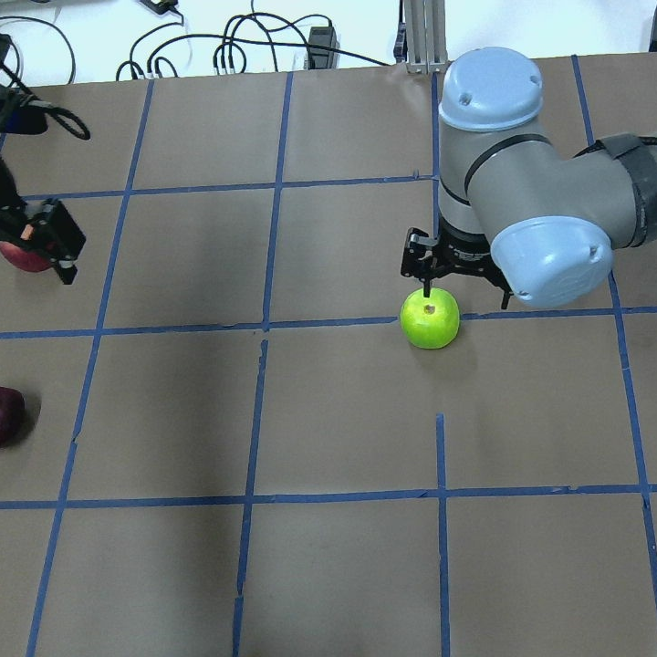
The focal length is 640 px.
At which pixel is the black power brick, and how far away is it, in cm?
(318, 58), 116.8 cm
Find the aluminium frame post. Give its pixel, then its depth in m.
(426, 49), 1.026 m
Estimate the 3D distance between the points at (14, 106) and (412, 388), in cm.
52.4
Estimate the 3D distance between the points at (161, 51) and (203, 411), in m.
0.751
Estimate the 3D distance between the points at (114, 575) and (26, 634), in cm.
11.1
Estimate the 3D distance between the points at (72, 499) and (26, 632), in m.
0.153
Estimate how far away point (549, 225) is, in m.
0.432
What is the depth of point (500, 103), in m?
0.458
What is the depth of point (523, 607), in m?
0.725
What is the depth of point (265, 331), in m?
0.892
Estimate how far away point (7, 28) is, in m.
1.297
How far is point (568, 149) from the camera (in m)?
0.988
